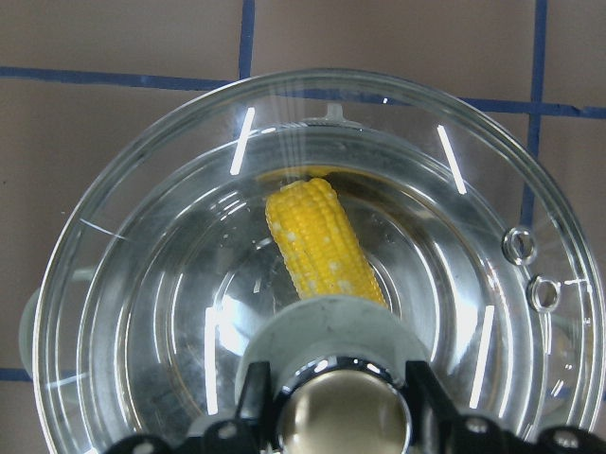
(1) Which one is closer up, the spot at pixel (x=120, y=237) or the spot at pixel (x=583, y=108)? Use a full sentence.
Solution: Of the spot at pixel (x=120, y=237) and the spot at pixel (x=583, y=108), the one in front from the camera's view is the spot at pixel (x=120, y=237).
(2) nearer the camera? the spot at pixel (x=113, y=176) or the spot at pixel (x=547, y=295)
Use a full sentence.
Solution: Of the spot at pixel (x=113, y=176) and the spot at pixel (x=547, y=295), the shallower in depth is the spot at pixel (x=113, y=176).
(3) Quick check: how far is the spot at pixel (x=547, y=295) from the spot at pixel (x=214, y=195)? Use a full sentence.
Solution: The straight-line distance between the spot at pixel (x=547, y=295) and the spot at pixel (x=214, y=195) is 178 millimeters.
